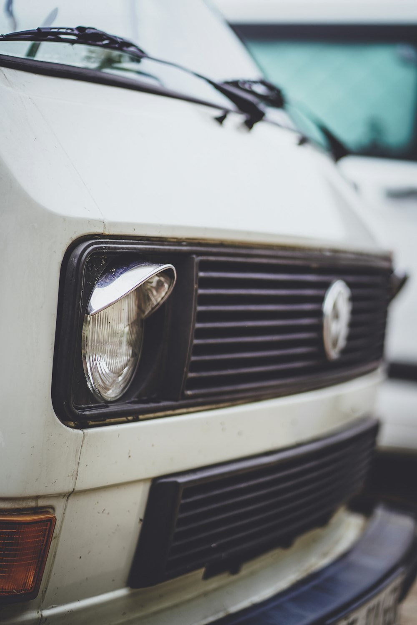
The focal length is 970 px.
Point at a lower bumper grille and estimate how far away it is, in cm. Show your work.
Pixel: (247, 505)
Edges: (135, 556), (373, 447)
Span in the image = √((373 - 135)² + (556 - 447)²) = 262 px
True span ≈ 43.3 cm
Depth = focal length · true span / span in the image = 970 · 43.3 / 262 = 160.3 cm
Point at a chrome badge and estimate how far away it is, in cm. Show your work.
Pixel: (336, 318)
Edges: (332, 359), (339, 280)
Span in the image = √((339 - 332)² + (359 - 280)²) = 79 px
True span ≈ 14.7 cm
Depth = focal length · true span / span in the image = 970 · 14.7 / 79 = 180.5 cm
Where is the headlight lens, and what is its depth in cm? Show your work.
Pixel: (121, 323)
Edges: (94, 392), (143, 263)
Span in the image = √((143 - 94)² + (392 - 263)²) = 138 px
True span ≈ 20.0 cm
Depth = focal length · true span / span in the image = 970 · 20.0 / 138 = 140.6 cm
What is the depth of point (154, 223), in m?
1.424
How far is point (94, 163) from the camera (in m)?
1.413
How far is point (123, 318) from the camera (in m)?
1.424
